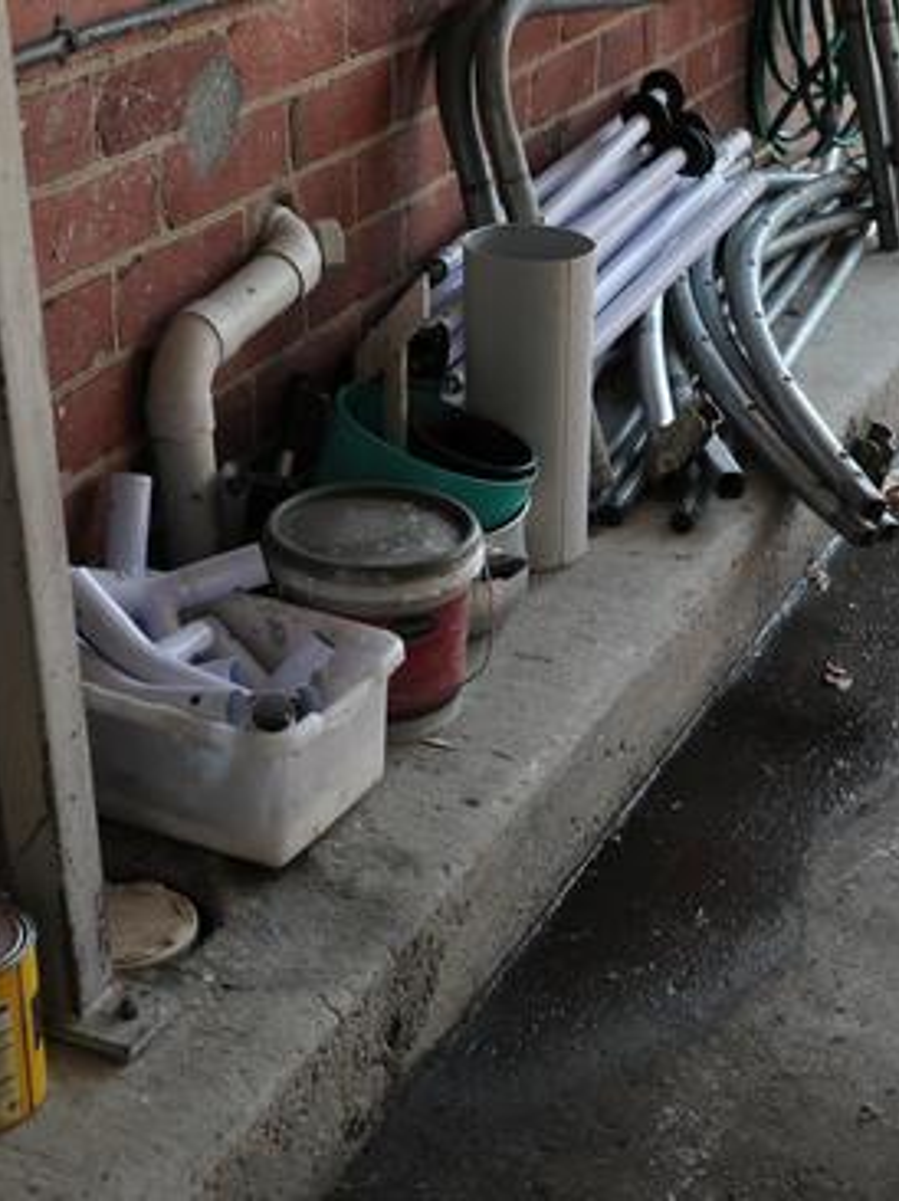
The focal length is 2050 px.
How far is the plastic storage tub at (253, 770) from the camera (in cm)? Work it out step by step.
Edge pixels: (79, 658), (401, 658)
Physical size ≈ 34.9 cm
Size in the image = 401 - 79 = 322 px
Depth = focal length · physical size / size in the image = 2050 · 34.9 / 322 = 222.2 cm
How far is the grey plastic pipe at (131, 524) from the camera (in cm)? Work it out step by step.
Edge pixels: (129, 471), (125, 577)
Physical size ≈ 12.7 cm
Size in the image = √((129 - 125)² + (577 - 471)²) = 106 px
Depth = focal length · physical size / size in the image = 2050 · 12.7 / 106 = 245.6 cm
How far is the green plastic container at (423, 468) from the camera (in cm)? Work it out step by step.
Edge pixels: (326, 424), (533, 486)
Physical size ≈ 28.4 cm
Size in the image = √((533 - 326)² + (486 - 424)²) = 216 px
Depth = focal length · physical size / size in the image = 2050 · 28.4 / 216 = 269.5 cm
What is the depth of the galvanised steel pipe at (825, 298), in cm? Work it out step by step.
Edge pixels: (865, 236), (785, 360)
Physical size ≈ 28.7 cm
Size in the image = √((865 - 785)² + (360 - 236)²) = 148 px
Depth = focal length · physical size / size in the image = 2050 · 28.7 / 148 = 397.5 cm
